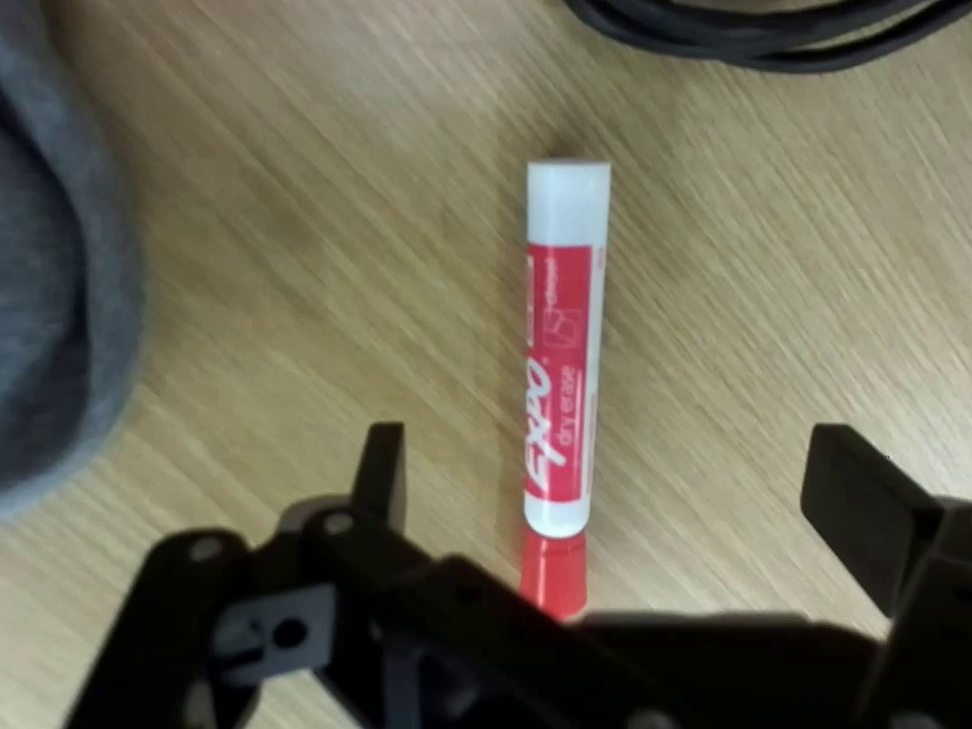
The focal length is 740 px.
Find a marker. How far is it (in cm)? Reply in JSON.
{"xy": [560, 376], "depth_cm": 17.1}
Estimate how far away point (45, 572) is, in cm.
19.4
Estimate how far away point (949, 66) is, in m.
0.17
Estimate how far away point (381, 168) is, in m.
0.17
